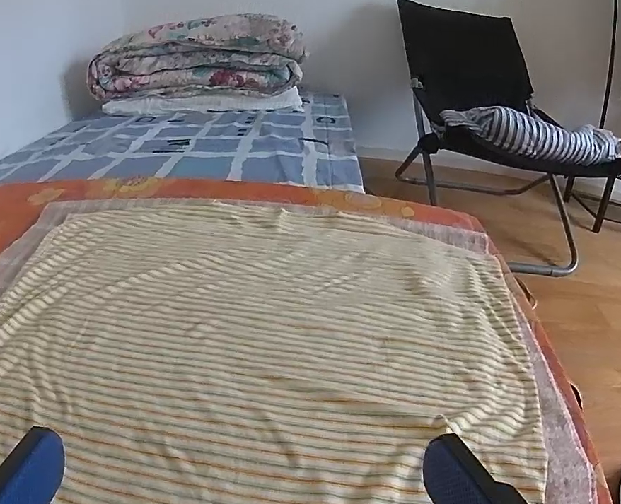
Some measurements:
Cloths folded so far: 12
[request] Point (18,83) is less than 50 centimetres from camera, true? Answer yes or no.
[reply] no
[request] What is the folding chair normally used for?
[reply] Sitting on
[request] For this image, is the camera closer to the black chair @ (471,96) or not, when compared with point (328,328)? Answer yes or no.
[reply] no
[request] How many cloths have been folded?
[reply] 12 cloths
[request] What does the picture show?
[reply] A striped cloth is spread out in front of the gripper, with a bed holding folded floral bedding and a folding chair behind it.
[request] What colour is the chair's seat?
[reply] Black
